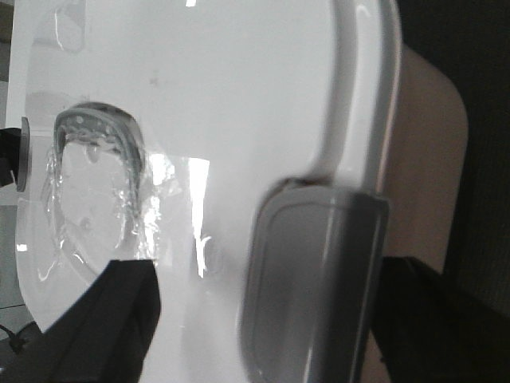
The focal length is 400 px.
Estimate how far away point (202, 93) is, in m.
0.139
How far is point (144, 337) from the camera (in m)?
0.097
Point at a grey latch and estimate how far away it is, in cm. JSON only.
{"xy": [319, 279], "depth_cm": 9.9}
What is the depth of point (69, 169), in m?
0.240
